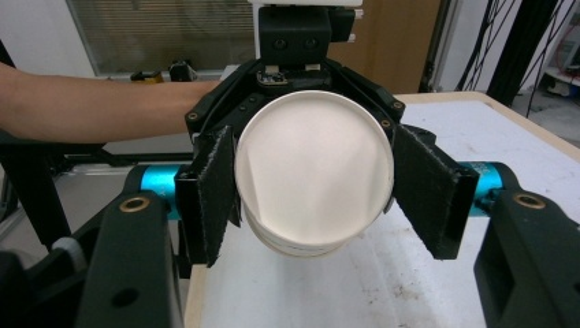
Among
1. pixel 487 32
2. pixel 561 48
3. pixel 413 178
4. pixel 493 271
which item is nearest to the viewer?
pixel 493 271

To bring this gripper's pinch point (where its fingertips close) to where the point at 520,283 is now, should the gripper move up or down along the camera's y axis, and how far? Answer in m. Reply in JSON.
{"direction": "down", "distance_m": 0.017}

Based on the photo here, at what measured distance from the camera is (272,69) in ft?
0.652

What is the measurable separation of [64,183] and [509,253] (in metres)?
1.867

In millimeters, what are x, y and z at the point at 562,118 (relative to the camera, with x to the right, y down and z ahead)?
(1962, -326, 2121)

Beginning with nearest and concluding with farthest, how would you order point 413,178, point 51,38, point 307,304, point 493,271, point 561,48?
point 493,271 → point 413,178 → point 307,304 → point 51,38 → point 561,48

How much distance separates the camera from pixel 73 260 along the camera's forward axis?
67mm

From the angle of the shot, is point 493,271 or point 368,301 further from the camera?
point 368,301

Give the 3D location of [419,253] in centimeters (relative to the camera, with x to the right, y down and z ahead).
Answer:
(12.9, 9.0, 29.5)

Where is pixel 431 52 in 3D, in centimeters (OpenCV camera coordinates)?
(96.2, -75.4, 200.6)

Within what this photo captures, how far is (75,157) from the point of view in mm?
1601

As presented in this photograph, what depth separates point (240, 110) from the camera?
179 millimetres

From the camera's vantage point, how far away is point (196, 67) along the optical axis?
2.627 metres

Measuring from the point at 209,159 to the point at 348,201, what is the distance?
48mm

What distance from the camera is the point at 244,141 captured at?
0.345ft

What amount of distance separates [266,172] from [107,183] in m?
1.665

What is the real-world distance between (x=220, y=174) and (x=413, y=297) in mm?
237

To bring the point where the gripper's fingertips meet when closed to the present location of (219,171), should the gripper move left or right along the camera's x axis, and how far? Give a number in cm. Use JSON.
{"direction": "left", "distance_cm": 3.0}

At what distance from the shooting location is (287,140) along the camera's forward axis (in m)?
0.107

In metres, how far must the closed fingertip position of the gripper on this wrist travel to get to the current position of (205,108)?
0.096

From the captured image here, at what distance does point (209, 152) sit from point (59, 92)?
312mm

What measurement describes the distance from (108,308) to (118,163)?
1801 millimetres

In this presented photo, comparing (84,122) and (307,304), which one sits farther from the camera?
(84,122)

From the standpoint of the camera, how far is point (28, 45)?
2121 mm

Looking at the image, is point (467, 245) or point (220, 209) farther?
point (467, 245)

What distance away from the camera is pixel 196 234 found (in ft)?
0.257

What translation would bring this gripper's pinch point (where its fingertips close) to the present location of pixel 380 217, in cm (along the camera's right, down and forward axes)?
(9.4, 5.5, 22.3)
